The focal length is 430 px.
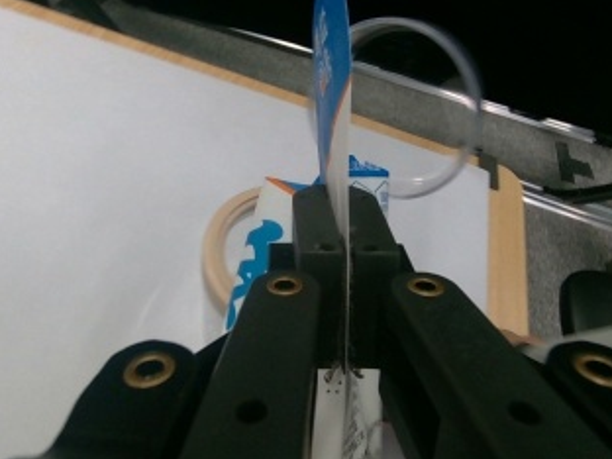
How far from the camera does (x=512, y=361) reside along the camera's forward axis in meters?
0.060

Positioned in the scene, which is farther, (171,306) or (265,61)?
(265,61)

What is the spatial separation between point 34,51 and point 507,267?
448 millimetres

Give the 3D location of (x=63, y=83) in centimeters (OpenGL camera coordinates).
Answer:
(-20.5, 12.4, -35.6)

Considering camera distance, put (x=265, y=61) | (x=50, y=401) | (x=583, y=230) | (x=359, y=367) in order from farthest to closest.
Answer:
(x=265, y=61)
(x=583, y=230)
(x=50, y=401)
(x=359, y=367)

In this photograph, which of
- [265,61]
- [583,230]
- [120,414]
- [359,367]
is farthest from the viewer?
[265,61]

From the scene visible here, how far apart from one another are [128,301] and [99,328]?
23 mm

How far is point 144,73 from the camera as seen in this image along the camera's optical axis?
1.251 feet

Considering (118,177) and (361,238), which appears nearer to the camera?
(361,238)

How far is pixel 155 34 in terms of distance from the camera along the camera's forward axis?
1.441m

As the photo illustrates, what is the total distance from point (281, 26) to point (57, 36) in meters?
1.187

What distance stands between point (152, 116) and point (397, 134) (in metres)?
0.224

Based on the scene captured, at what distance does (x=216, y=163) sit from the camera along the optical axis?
0.341 m

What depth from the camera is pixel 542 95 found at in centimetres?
132.0

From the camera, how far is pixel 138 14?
1.462 m

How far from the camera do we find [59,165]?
311 millimetres

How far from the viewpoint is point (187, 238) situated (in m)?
0.300

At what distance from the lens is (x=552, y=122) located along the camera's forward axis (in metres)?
1.483

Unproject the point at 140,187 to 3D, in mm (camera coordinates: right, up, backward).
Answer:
(-123, 31, -315)

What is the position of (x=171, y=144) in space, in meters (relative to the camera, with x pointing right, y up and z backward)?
(-0.109, 0.069, -0.343)

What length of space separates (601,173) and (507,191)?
1340 millimetres

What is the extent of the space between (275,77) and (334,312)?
146.7 cm

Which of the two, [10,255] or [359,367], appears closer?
[359,367]
